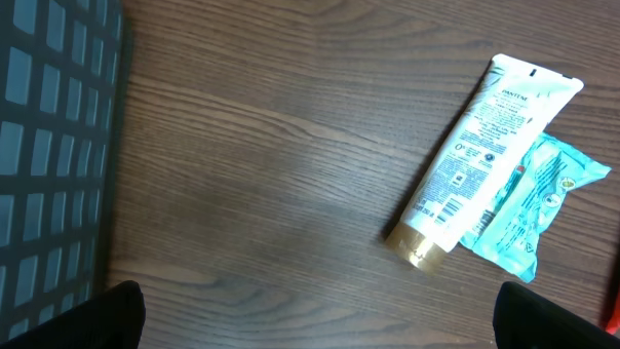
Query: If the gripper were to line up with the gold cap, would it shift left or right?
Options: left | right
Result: right
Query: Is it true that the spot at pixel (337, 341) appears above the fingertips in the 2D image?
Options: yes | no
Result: no
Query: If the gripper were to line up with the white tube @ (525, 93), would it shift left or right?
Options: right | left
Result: right
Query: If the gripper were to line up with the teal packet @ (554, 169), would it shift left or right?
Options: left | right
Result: right
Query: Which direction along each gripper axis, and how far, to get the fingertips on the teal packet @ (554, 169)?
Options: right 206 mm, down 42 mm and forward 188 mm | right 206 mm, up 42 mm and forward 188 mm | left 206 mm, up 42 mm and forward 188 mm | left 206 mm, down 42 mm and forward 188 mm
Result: right 206 mm, down 42 mm and forward 188 mm
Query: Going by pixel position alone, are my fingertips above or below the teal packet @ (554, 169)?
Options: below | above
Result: below
